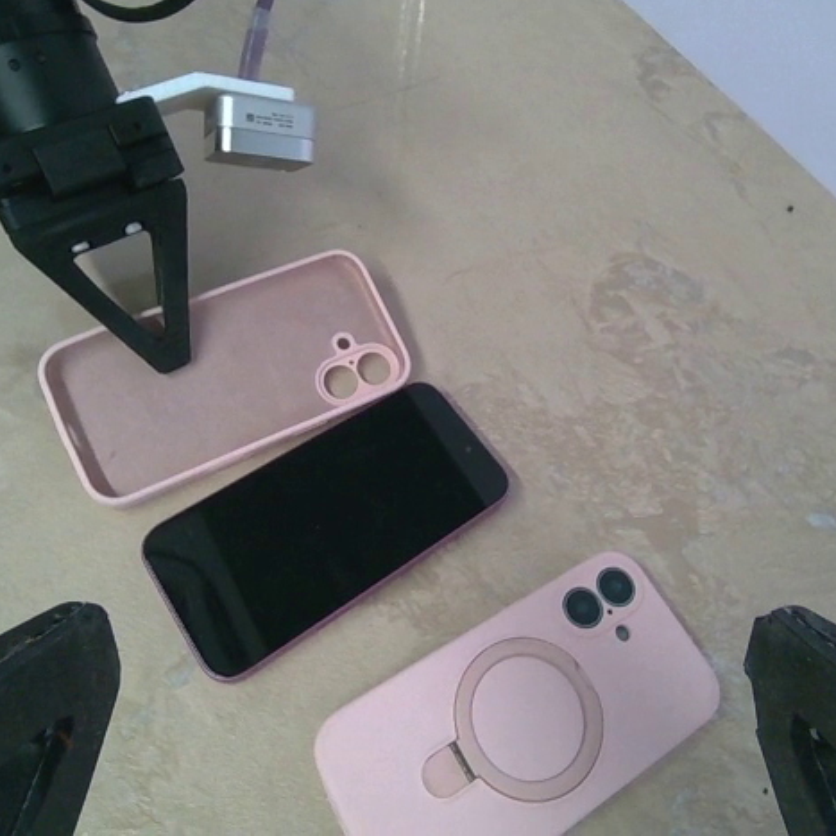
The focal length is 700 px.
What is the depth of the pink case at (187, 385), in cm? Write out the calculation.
Actual size: about 15.8 cm
Endpoints: (61, 438), (383, 304)
Apparent size = sqrt((383 - 61)^2 + (438 - 304)^2) = 349 px
Depth = focal length * actual size / apparent size = 700 * 15.8 / 349 = 31.7 cm
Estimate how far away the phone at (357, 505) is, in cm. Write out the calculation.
Actual size: about 14.5 cm
Endpoints: (174, 615), (475, 435)
Apparent size = sqrt((475 - 174)^2 + (615 - 435)^2) = 351 px
Depth = focal length * actual size / apparent size = 700 * 14.5 / 351 = 28.9 cm
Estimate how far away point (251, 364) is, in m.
0.33
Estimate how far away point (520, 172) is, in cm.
42.9
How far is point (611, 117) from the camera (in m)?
0.47
